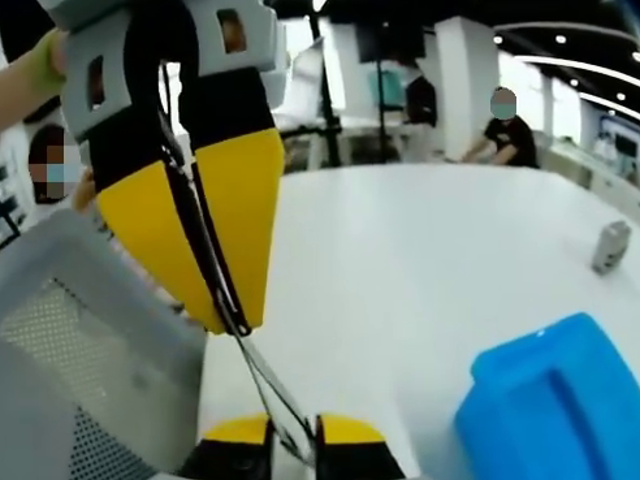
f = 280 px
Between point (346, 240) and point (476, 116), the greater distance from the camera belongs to point (476, 116).
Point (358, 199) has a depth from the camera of 0.470m.
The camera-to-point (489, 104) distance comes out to 2.849m.
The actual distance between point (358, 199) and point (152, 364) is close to 0.397m.
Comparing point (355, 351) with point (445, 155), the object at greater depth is point (445, 155).
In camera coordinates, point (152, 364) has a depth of 0.157m.
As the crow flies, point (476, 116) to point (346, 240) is 3.655m.
